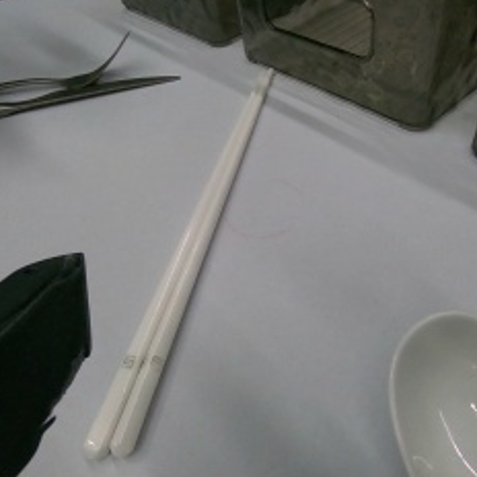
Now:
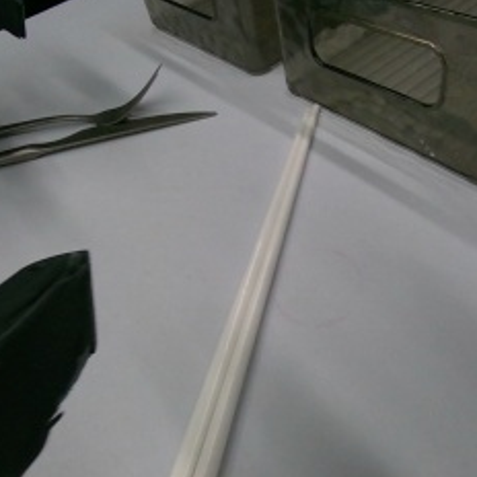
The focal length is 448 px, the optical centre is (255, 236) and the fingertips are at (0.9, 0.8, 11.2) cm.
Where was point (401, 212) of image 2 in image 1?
[341, 151]
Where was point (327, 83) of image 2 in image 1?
[280, 47]
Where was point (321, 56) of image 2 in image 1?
[273, 21]
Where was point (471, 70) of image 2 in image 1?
[394, 21]
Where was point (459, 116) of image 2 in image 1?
[386, 66]
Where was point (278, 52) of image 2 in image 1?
[238, 27]
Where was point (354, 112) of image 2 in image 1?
[303, 72]
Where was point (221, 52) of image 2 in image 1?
[185, 27]
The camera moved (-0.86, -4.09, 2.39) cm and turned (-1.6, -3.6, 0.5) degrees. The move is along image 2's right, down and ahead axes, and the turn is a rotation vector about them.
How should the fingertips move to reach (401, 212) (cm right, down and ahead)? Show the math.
In image 1: (341, 151)
Lens distortion: small
With the camera's turn undone = (341, 151) rotated by (1.6, 3.6, -0.5) degrees = (370, 136)
Shift in y = 136 - 212 = -76 px
Pixels from centre = 136 - 236 = -100 px
Depth = (focal length * move down - pixels from centre * move ahead) / shift = (448 * (-4.09) - (-100) * 2.39) / (-76) = (-1832.32 - (-239)) / (-76) = -1593.32 / (-76) = 21.0 cm
Right of the camera = (x - centre x) * depth / focal length = (401 - 255) * 21.0 / 448 = 6.8 cm
Down from the camera = (y - centre y) * depth / focal length = (212 - 236) * 21.0 / 448 = -1.1 cm
From the fingertips = (right, down, depth) - fingertips = (6.8, -1.1, 21.0) - (0.9, 0.8, 11.2) = (5.9, -1.9, 9.8) cm
Would closing now pinch that exact spot? no
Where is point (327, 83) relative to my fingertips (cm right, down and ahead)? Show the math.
In image 1: (280, 47)
Lens distortion: small
With the camera's turn undone = (280, 47) rotated by (1.6, 3.6, -0.5) degrees = (307, 31)
Shift in y = 31 - 83 = -52 px
Pixels from centre = 31 - 236 = -205 px
Depth = (focal length * move down - pixels from centre * move ahead) / shift = (448 * (-4.09) - (-205) * 2.39) / (-52) = (-1832.32 - (-489.95)) / (-52) = -1342.37 / (-52) = 25.8 cm
Right of the camera = (x - centre x) * depth / focal length = (327 - 255) * 25.8 / 448 = 4.1 cm
Down from the camera = (y - centre y) * depth / focal length = (83 - 236) * 25.8 / 448 = -8.8 cm
From the fingertips = (right, down, depth) - fingertips = (4.1, -8.8, 25.8) - (0.9, 0.8, 11.2) = (3.2, -9.6, 14.6) cm
Would closing now pinch that exact spot? no
